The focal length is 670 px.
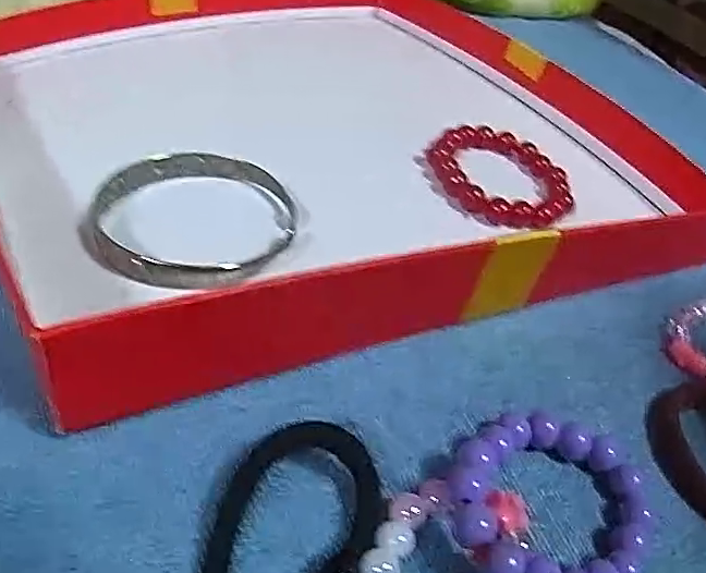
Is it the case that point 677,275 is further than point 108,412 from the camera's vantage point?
Yes

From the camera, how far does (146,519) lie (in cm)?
12.9

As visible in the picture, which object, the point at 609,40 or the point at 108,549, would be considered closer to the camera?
the point at 108,549

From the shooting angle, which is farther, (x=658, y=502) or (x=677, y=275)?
(x=677, y=275)

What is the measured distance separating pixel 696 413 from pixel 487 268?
0.08 m

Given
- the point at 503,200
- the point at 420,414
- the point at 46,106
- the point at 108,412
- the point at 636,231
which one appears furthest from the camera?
the point at 46,106

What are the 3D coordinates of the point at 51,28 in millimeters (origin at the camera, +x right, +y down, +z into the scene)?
(-147, -149, 319)

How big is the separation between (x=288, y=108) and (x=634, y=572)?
0.22 metres

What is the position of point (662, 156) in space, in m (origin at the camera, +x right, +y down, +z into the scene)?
(0.141, -0.066, 0.276)

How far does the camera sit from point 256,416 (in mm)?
154

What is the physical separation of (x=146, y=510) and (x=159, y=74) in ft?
0.75

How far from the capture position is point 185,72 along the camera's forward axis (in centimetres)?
30.2

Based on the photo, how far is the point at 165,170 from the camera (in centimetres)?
22.1

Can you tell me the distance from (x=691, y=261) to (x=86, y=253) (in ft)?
0.74

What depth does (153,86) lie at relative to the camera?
28.7cm

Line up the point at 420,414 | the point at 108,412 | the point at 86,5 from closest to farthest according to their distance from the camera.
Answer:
1. the point at 108,412
2. the point at 420,414
3. the point at 86,5

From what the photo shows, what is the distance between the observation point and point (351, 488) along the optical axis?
0.14 m

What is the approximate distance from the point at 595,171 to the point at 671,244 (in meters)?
0.07

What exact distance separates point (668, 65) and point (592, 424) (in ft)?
1.71

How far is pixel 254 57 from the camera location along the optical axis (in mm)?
325

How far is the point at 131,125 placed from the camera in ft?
0.83

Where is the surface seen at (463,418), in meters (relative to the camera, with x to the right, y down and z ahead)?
(0.028, 0.031, 0.165)

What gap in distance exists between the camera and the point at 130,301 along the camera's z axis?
6.78 inches
